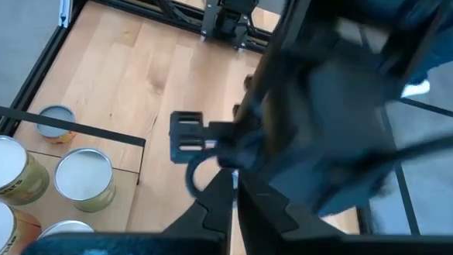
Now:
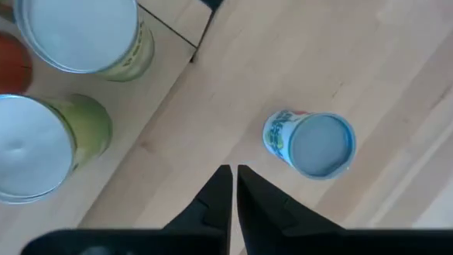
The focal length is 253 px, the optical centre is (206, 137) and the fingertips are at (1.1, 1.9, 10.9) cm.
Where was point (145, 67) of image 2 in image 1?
[114, 193]
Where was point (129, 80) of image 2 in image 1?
[106, 206]
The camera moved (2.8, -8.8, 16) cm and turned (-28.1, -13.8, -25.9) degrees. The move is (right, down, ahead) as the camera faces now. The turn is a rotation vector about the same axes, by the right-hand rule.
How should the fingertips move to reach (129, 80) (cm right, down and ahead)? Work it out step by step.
In image 1: (106, 206)
Lens distortion: small
Without the rotation = (106, 206) rotated by (28.1, 13.8, 25.9) degrees = (178, 47)
Shift in x = 178 − 129 = 49 px
Pixels from centre = 178 − 206 = -28 px
Depth = (focal length × move right − pixels from centre × move ahead) ÷ shift = (253 × 2.8 − (-28) × 16) ÷ 49 = (708.4 − (-448)) ÷ 49 = 1156.4 ÷ 49 = 23.6 cm
Right of the camera = (x − centre x) × depth ÷ focal length = (129 − 206) × 23.6 ÷ 253 = -7.2 cm
Down from the camera = (y − centre y) × depth ÷ focal length = (80 − 137) × 23.6 ÷ 253 = -5.3 cm
From the fingertips = (right, down, depth) − fingertips = (-7.2, -5.3, 23.6) − (1.1, 1.9, 10.9) = (-8.3, -7.2, 12.7) cm
Between the fingers? no
